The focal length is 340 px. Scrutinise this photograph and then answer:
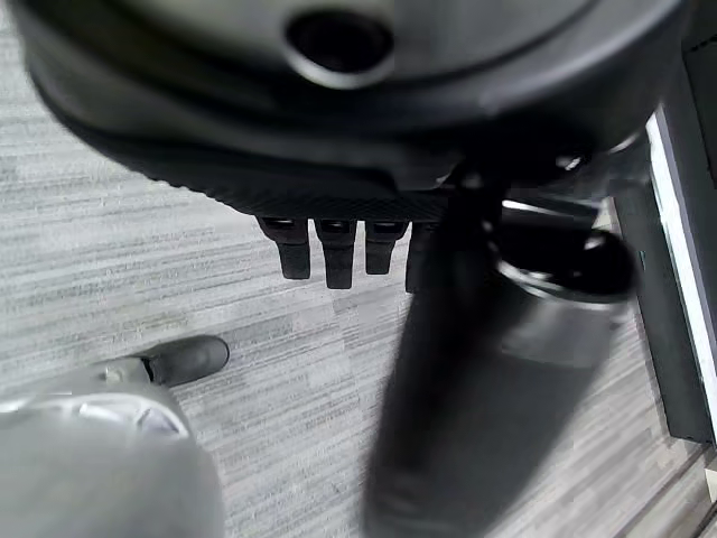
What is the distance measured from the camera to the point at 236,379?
0.57 m

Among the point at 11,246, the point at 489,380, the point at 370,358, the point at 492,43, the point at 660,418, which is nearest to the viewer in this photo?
the point at 492,43

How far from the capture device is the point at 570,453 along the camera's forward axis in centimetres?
89.7

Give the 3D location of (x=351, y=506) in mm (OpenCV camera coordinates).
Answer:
(-46, 416, 634)

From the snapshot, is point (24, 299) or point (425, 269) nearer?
point (425, 269)

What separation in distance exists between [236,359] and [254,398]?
7.3 cm

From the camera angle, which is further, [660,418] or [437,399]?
[660,418]

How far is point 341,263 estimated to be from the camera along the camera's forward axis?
0.529ft

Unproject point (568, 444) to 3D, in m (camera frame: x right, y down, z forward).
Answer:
(0.504, 0.425, 0.895)

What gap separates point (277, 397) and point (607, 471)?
97.0 cm

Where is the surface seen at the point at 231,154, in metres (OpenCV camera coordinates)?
(-0.024, -0.021, 0.057)

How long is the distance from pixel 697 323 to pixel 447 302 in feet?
4.00

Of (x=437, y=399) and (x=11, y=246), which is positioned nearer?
(x=437, y=399)

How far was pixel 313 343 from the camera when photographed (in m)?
0.62

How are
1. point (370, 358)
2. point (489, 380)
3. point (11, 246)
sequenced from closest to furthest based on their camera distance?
point (489, 380) < point (11, 246) < point (370, 358)

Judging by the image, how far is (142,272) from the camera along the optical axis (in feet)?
1.72

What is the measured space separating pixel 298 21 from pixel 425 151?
2.5cm

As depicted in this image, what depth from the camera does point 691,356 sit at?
93.7cm

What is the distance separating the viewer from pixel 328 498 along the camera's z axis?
24.31 inches

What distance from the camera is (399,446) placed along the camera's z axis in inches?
3.12

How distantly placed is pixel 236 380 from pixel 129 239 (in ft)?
0.90

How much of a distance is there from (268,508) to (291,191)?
0.66 metres

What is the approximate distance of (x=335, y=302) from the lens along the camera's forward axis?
2.136 ft
